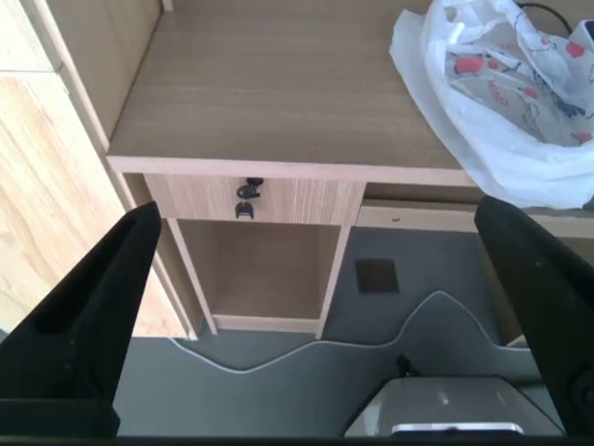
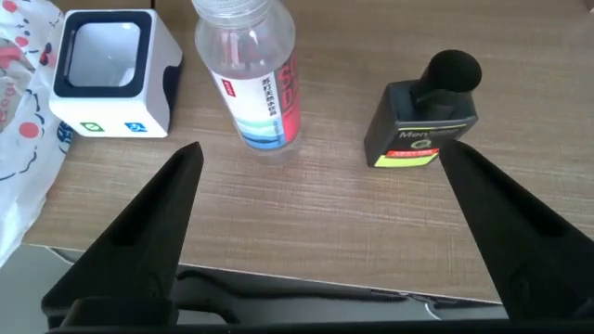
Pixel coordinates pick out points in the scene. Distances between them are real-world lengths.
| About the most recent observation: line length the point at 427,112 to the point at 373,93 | 13.8 centimeters |
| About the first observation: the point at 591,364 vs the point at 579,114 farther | The point at 579,114 |
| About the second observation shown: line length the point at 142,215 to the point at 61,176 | 30.2 centimeters |
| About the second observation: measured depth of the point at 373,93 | 33.7 centimeters |
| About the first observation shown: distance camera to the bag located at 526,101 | 55.3 centimeters |
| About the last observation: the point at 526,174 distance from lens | 30.0 centimeters |
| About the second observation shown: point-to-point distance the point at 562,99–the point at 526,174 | 10.5 centimeters |
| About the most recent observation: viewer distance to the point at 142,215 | 8.5 centimeters |
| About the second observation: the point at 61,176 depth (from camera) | 31.0 centimeters |
